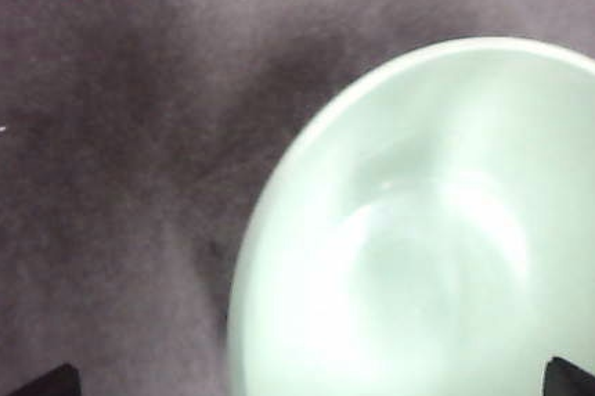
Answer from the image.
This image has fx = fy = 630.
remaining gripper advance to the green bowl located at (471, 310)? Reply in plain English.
That'd be 7.2 centimetres.
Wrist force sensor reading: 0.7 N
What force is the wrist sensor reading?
The wrist force sensor reads 0.7 N.
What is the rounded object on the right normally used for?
Holding or serving food
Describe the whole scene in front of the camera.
A pale green bowl with a glossy inside sits on a dark, greyish-purple surface that looks like fabric. The bowl is empty and runs off the right and bottom edges of the view. Dark gripper tips show in the two bottom corners.
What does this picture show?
It shows an empty, shiny, pale green bowl on a dark greyish surface, seen from above between the tips of a gripper.
